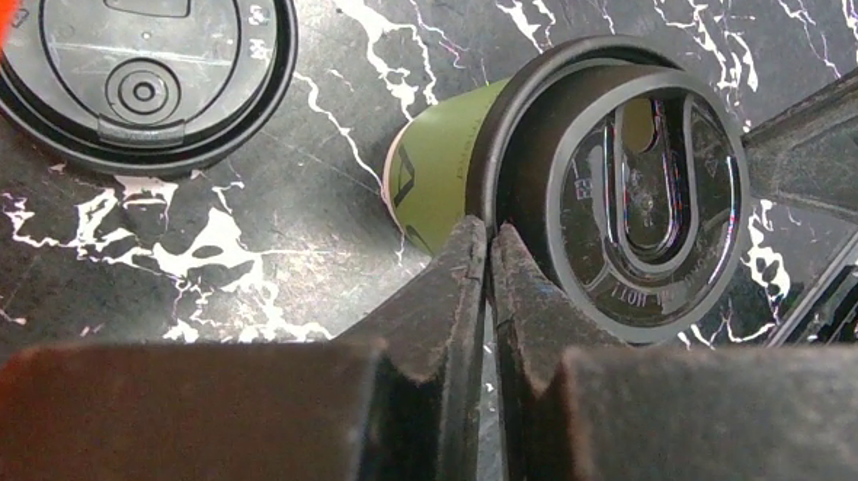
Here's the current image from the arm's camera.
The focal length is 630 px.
Query: Robot, how far are your fingertips from the black lid at pixel (146,64)?
Result: The black lid at pixel (146,64) sits 10.9 cm from the gripper's fingertips.
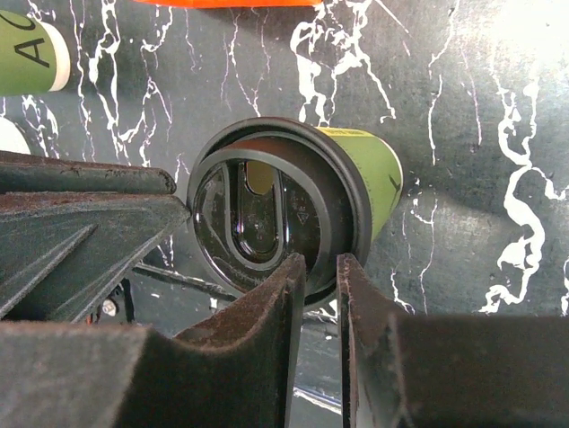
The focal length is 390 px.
Query: Robot, how far are your fingertips from the green cup at pixel (13,57)?
Result: The green cup at pixel (13,57) sits 34.1 cm from the gripper's fingertips.
